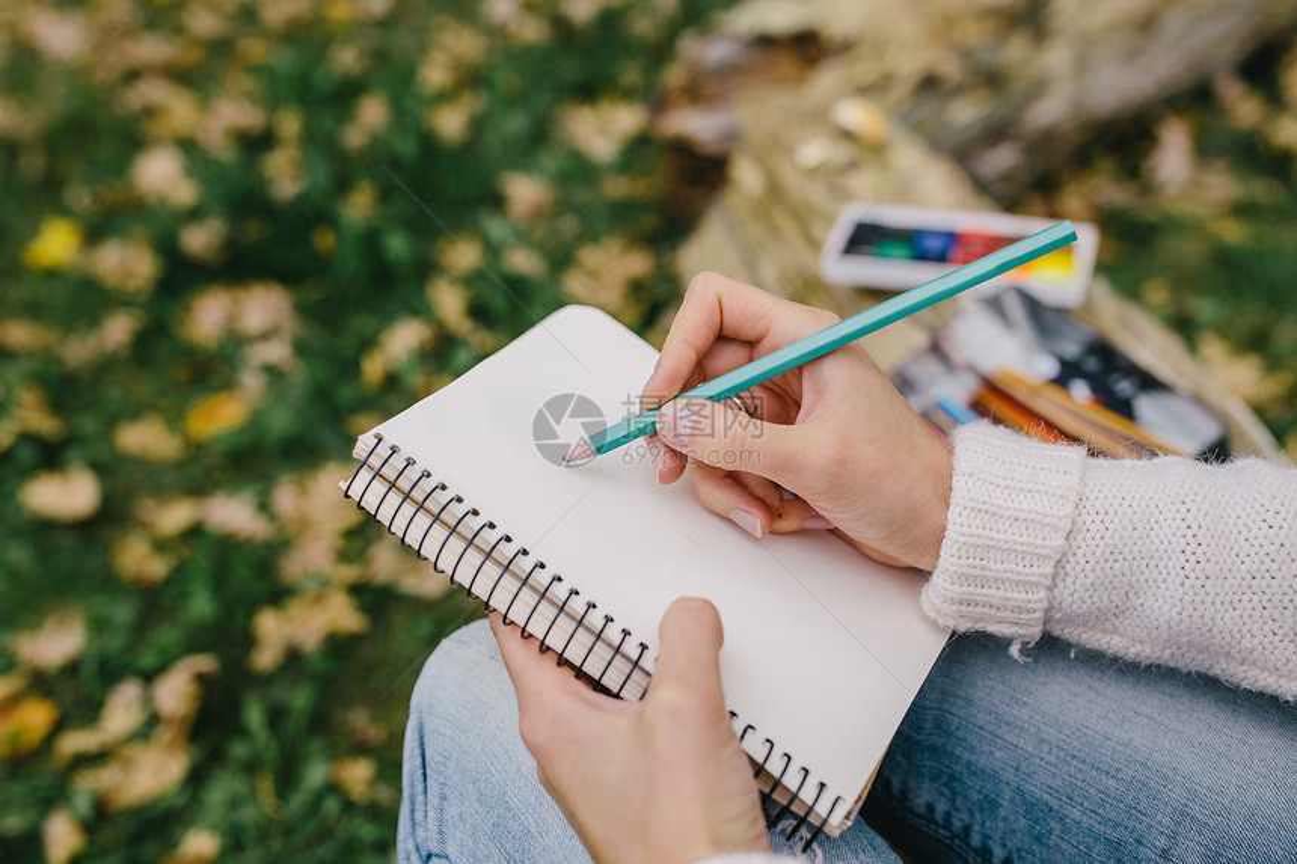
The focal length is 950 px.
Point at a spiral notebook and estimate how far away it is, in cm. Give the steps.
Location: (643, 560)
Edges: (412, 406), (896, 727)
Apparent size = √((896 − 412)² + (727 − 406)²) = 581 px
Actual size ≈ 18.9 cm
Distance = focal length × actual size / apparent size = 950 × 18.9 / 581 = 30.9 cm
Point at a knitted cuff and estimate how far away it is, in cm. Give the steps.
Location: (1003, 531)
Edges: (981, 629), (1024, 436)
Apparent size = √((1024 − 981)² + (629 − 436)²) = 198 px
Actual size ≈ 6.4 cm
Distance = focal length × actual size / apparent size = 950 × 6.4 / 198 = 30.7 cm
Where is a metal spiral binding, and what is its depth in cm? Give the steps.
Location: (539, 600)
Edges: (362, 460), (824, 822)
Apparent size = √((824 − 362)² + (822 − 460)²) = 587 px
Actual size ≈ 18.5 cm
Distance = focal length × actual size / apparent size = 950 × 18.5 / 587 = 29.9 cm
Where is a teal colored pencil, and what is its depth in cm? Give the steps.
Location: (845, 330)
Edges: (569, 457), (1076, 231)
Apparent size = √((1076 − 569)² + (457 − 231)²) = 555 px
Actual size ≈ 18.1 cm
Distance = focal length × actual size / apparent size = 950 × 18.1 / 555 = 31.0 cm
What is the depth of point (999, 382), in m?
0.433
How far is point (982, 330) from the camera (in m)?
0.461
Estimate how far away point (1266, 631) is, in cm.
29.9
